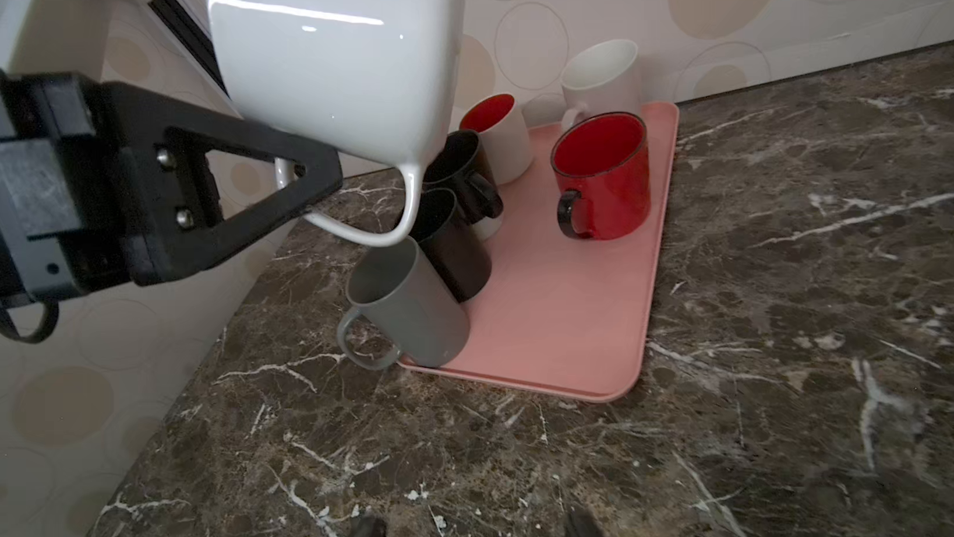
From the camera's viewpoint, would 'go right of the red mug at (611, 178)' be a good hint for finding the white mug at (335, 42)?
A. yes
B. no
Answer: B.
If my eyes are on the dark grey mug at (398, 292) and I'm where the camera is, should I glance right or left to spot the red mug at (611, 178)?
A. right
B. left
Answer: A.
Seen from the camera, would moving leftward make the gripper's sideways miss of the white mug at (335, 42) worse?
A. yes
B. no
Answer: B.
